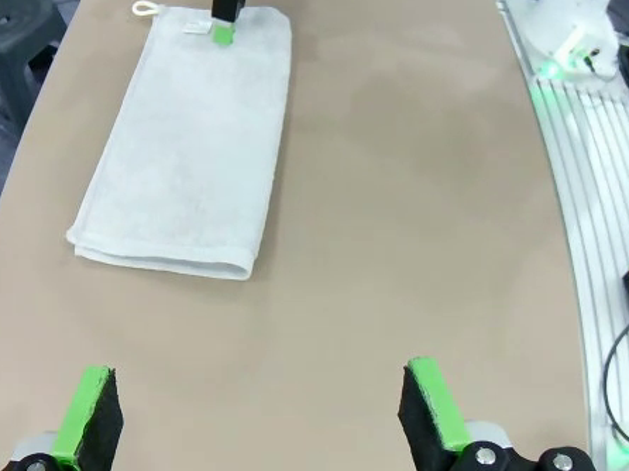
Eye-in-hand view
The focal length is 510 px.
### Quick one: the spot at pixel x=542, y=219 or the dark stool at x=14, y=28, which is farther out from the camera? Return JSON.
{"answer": "dark stool at x=14, y=28"}

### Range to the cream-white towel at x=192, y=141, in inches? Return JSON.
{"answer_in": 19.8}

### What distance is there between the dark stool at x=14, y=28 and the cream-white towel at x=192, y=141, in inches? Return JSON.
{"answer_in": 42.3}

